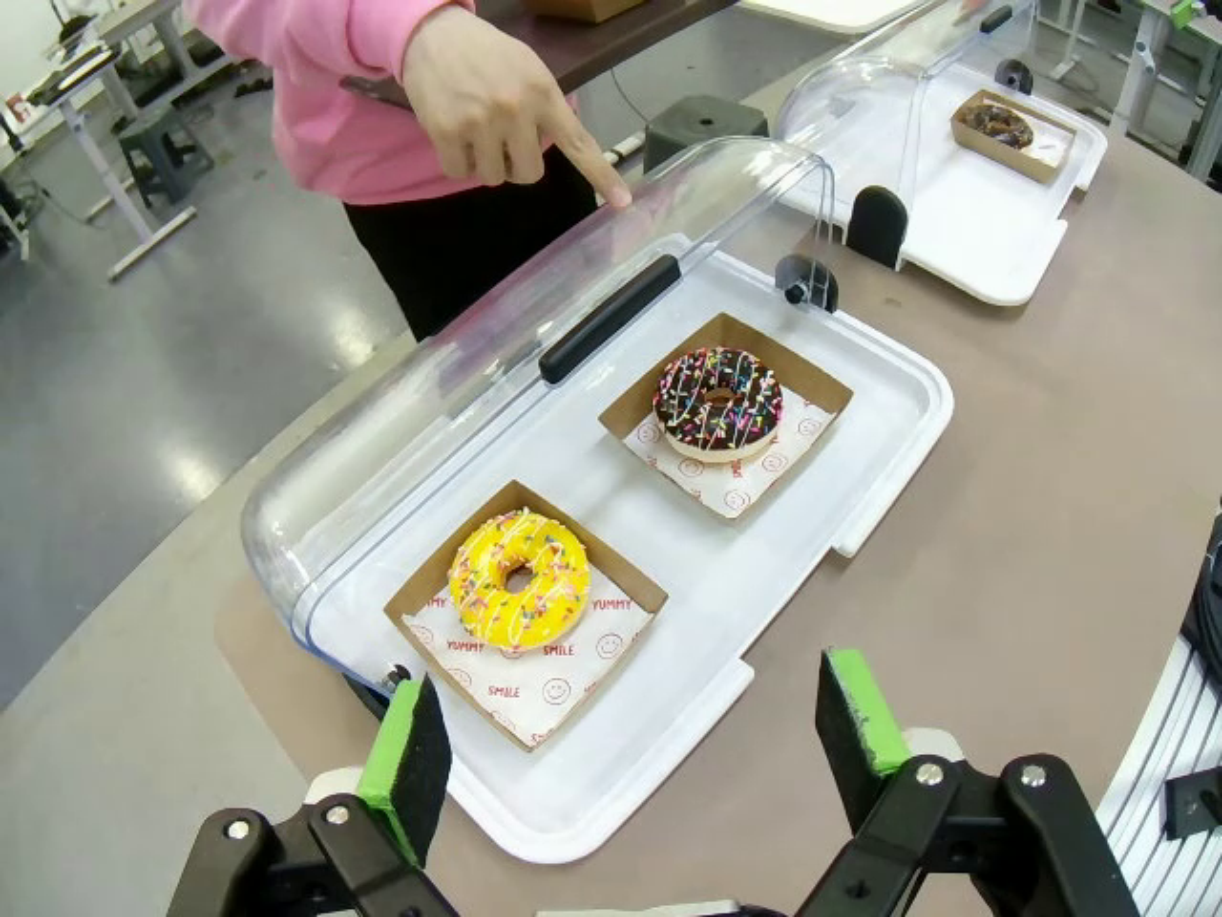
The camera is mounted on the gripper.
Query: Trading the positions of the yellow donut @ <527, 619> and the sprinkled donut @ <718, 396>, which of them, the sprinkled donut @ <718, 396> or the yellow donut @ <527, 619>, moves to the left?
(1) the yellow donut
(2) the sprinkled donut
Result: 2
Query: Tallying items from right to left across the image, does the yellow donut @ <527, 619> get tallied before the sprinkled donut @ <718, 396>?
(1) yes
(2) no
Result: 2
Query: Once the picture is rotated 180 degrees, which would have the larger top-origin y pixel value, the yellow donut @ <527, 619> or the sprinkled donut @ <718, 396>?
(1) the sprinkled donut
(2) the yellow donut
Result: 1
